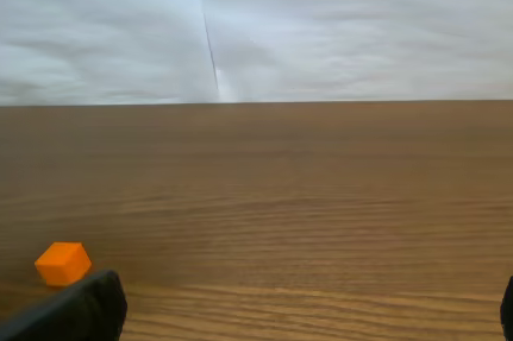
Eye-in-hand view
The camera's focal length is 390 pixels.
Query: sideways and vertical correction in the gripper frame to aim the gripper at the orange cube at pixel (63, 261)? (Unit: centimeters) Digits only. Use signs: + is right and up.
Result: [-20.9, -14.3]
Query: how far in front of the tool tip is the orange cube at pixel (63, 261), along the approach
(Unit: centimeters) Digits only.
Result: 17.2
